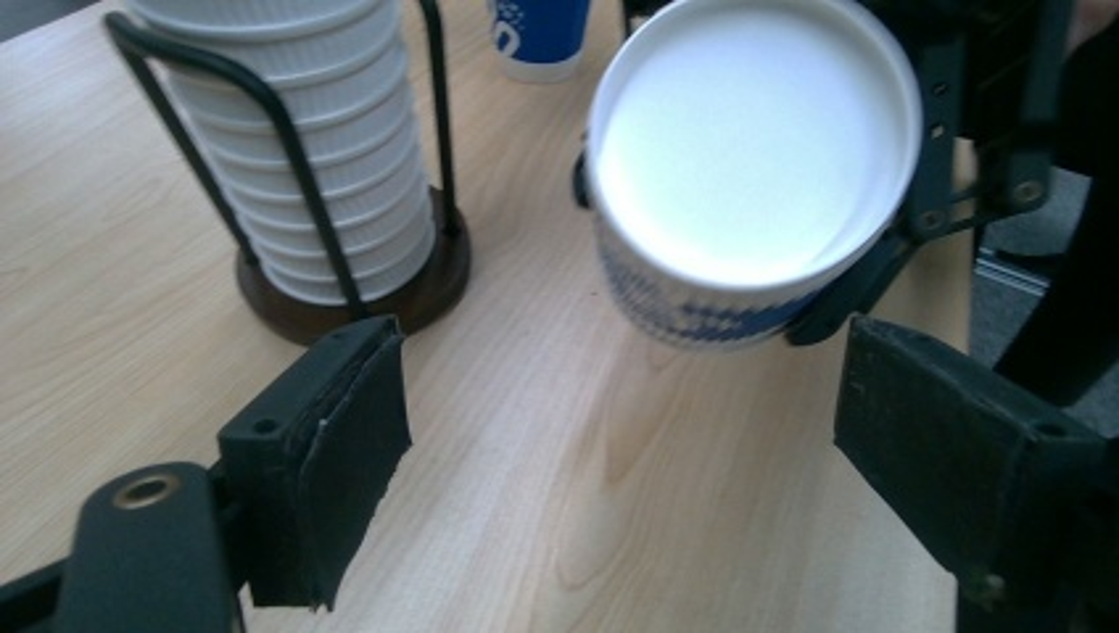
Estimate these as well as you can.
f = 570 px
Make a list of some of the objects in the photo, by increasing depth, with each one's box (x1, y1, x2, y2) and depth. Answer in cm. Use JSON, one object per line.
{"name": "stack of white cups", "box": [129, 0, 435, 306], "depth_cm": 17.1}
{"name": "black wire cup holder", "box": [106, 0, 472, 346], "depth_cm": 26.2}

